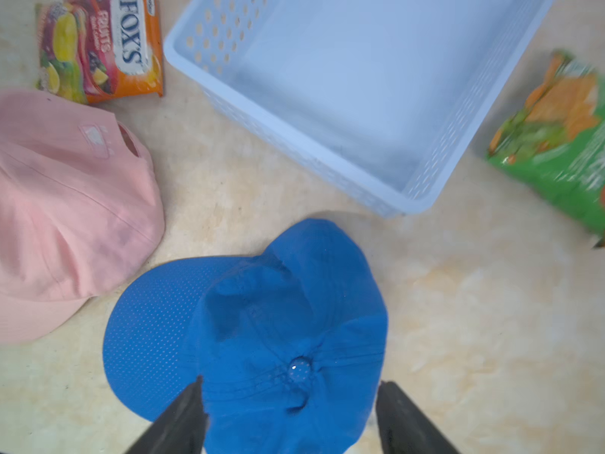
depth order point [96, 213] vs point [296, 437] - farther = point [96, 213]
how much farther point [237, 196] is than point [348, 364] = 11.0cm
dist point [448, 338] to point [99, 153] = 37.0cm
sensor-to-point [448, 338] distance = 24.4cm
